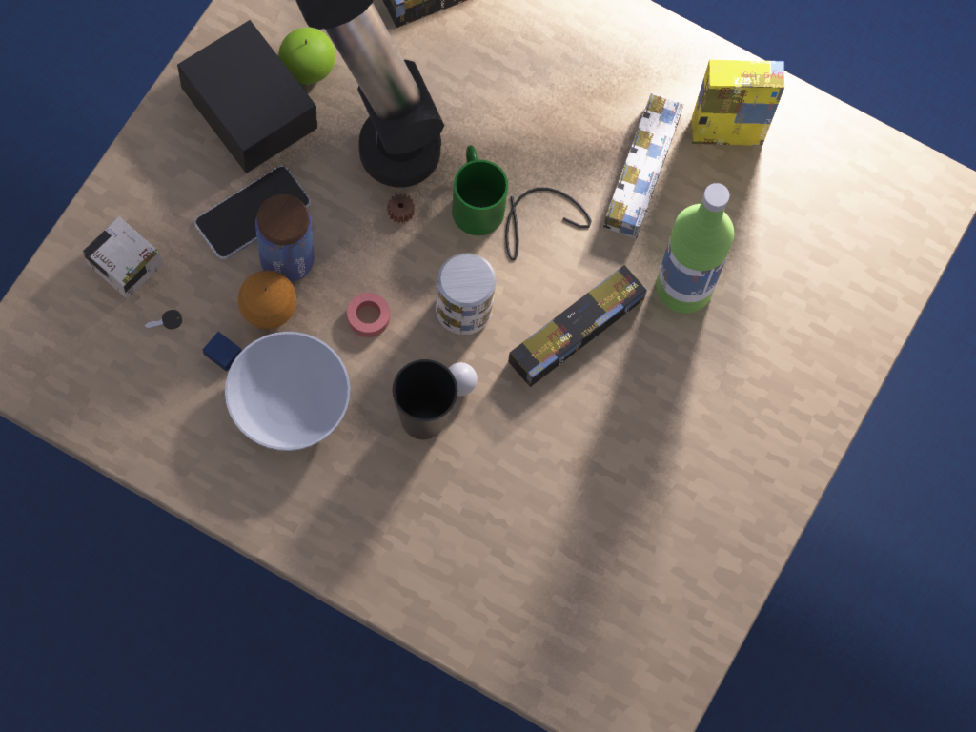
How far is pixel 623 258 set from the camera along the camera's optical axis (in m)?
2.965

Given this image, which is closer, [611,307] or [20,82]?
[611,307]

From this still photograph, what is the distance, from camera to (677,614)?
110.57 inches

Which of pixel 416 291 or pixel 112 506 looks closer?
pixel 416 291

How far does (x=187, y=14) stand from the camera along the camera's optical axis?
390.6 cm

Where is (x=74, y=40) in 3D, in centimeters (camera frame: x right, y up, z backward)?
(-71.7, 56.5, -387.9)

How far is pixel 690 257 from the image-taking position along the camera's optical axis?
9.093ft

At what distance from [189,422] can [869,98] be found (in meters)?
1.582

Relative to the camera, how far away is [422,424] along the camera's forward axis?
277.6 centimetres

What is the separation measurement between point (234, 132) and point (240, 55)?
0.111 m

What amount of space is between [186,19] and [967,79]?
137.6 centimetres

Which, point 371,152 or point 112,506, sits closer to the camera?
point 371,152

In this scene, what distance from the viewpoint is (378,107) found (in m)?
2.789

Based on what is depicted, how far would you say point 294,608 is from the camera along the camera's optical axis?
356.6 centimetres

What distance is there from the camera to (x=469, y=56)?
3.053 m

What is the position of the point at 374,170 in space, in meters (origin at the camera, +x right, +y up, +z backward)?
(-0.151, 0.259, -2.956)

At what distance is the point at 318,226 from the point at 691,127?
52.4cm
